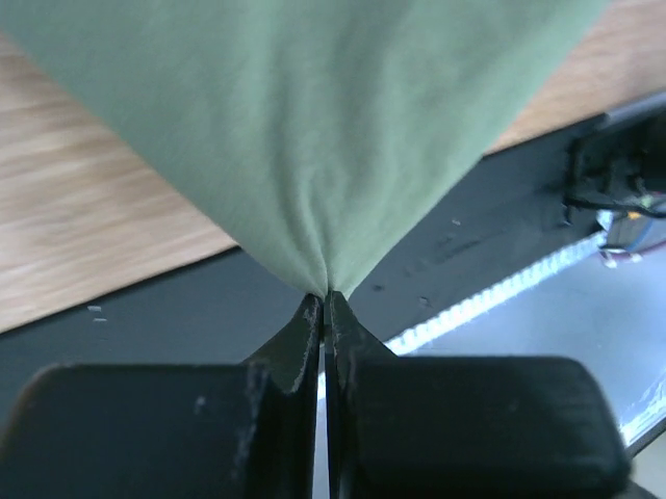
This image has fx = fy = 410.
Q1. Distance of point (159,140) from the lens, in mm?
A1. 159 millimeters

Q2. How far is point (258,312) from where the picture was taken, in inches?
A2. 8.9 inches

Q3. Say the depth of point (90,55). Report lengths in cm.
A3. 14.4 centimeters

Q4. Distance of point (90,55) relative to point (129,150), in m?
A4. 0.037 meters

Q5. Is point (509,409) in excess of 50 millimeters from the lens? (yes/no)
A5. No

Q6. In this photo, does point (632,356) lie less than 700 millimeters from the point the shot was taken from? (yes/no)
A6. Yes

